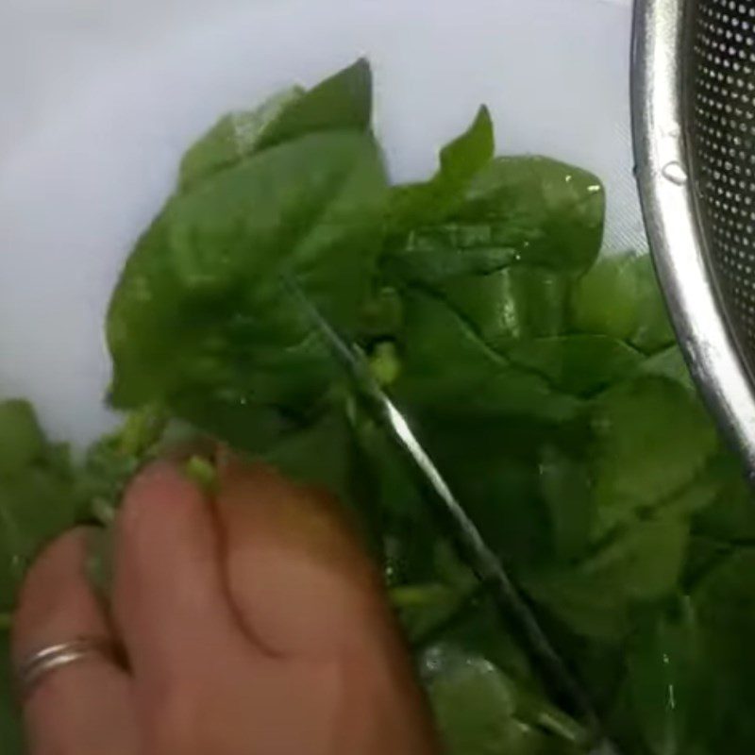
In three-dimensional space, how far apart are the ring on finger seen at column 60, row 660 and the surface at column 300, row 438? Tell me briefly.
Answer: Somewhere around 6.5 centimeters.
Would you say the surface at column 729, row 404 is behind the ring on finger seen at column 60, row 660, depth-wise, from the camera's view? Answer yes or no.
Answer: No
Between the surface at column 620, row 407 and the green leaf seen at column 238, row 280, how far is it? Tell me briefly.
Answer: The distance is about 8.1 centimeters.
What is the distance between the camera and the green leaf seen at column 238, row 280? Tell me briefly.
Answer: About 55.1 centimeters from the camera.
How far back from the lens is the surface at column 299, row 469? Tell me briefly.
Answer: About 54.5 centimeters.
